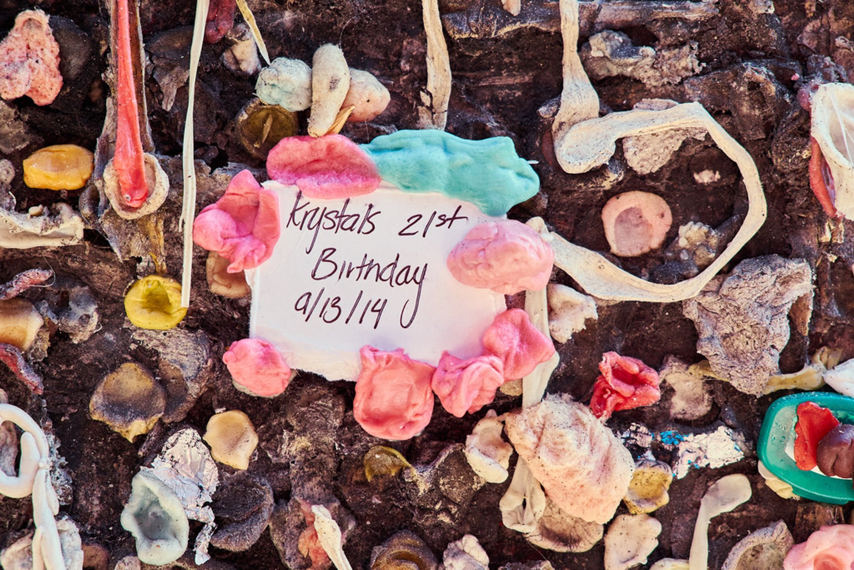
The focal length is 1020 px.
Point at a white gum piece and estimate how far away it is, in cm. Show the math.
Pixel: (598, 152)
Endpoints: (608, 297), (690, 103)
Apparent size = √((690 − 608)² + (297 − 103)²) = 211 px
Physical size ≈ 6.9 cm
Depth = focal length × physical size ÷ apparent size = 1020 × 6.9 ÷ 211 = 33.4 cm
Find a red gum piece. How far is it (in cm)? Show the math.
Pixel: (323, 167)
Endpoints: (267, 156), (379, 177)
Apparent size = √((379 − 267)² + (177 − 156)²) = 114 px
Physical size ≈ 3.6 cm
Depth = focal length × physical size ÷ apparent size = 1020 × 3.6 ÷ 114 = 32.2 cm
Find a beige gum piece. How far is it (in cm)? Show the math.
Pixel: (529, 397)
Endpoints: (522, 530), (545, 222)
Apparent size = √((545 − 522)² + (530 − 222)²) = 309 px
Physical size ≈ 10.1 cm
Depth = focal length × physical size ÷ apparent size = 1020 × 10.1 ÷ 309 = 33.3 cm
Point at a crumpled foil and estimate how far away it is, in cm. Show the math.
Pixel: (191, 480)
Endpoints: (177, 432), (209, 559)
Apparent size = √((209 − 177)² + (559 − 432)²) = 131 px
Physical size ≈ 4.3 cm
Depth = focal length × physical size ÷ apparent size = 1020 × 4.3 ÷ 131 = 33.5 cm
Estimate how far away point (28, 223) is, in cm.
31.5
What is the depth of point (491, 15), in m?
0.327
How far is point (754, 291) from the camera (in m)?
0.333
